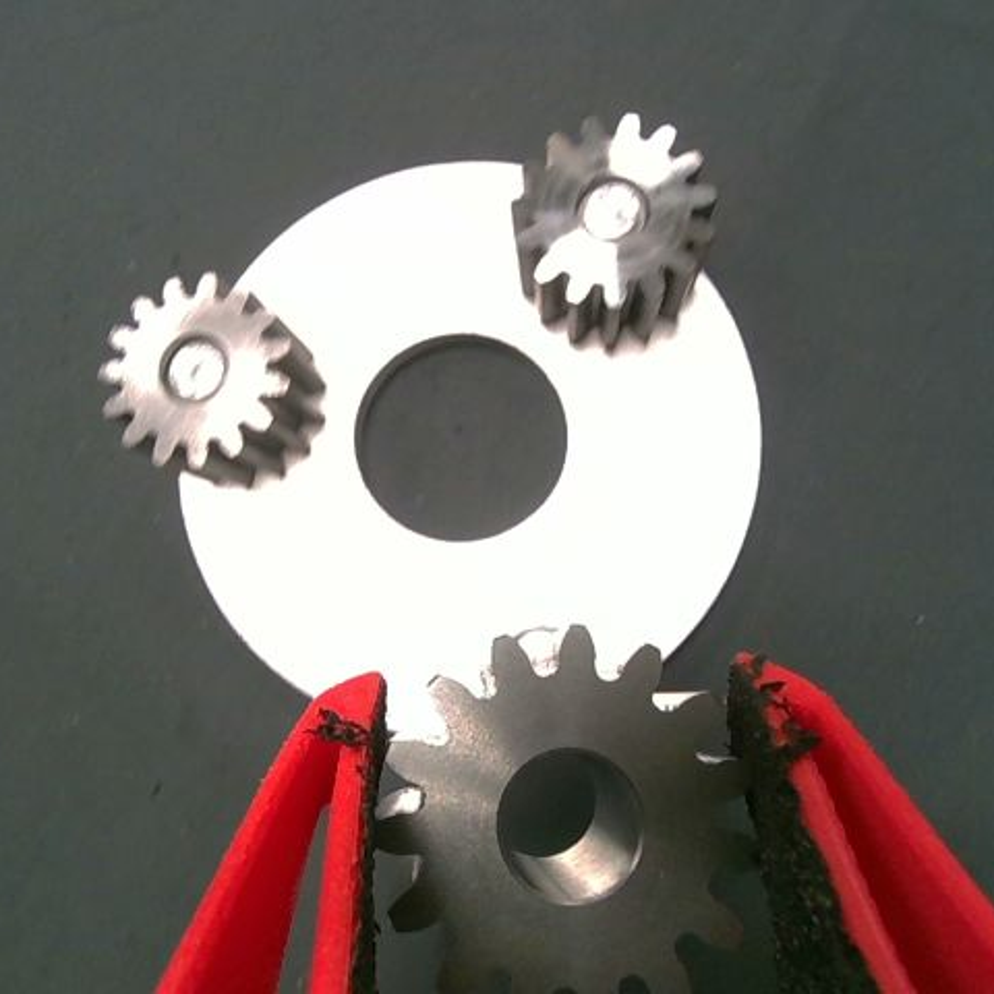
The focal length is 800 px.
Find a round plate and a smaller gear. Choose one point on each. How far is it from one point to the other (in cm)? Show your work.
Round plate: pixel (334, 591), depth ≈ 18.1 cm
Smaller gear: pixel (218, 382), depth ≈ 16.5 cm
Difference in the image plane ≈ 5.0 cm
Depth difference = 18.1 - 16.5 = 1.6 cm
Total distance = √(difference in the image plane² + depth difference²) = √(5.0² + 1.6²) = 5.2 cm
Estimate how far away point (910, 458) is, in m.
0.18
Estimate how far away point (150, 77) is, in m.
0.22
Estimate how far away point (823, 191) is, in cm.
19.7
